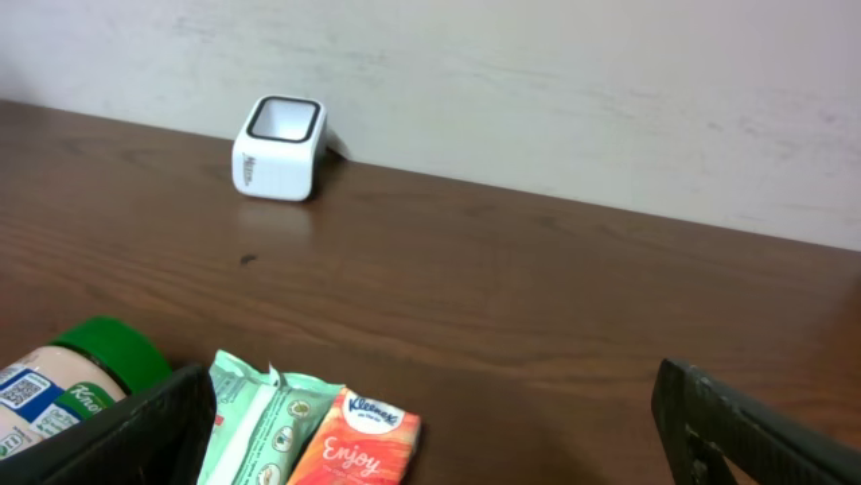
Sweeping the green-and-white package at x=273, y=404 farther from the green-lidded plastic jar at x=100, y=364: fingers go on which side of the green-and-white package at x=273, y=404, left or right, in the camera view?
Left.

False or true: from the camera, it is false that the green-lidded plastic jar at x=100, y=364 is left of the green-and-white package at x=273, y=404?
False.

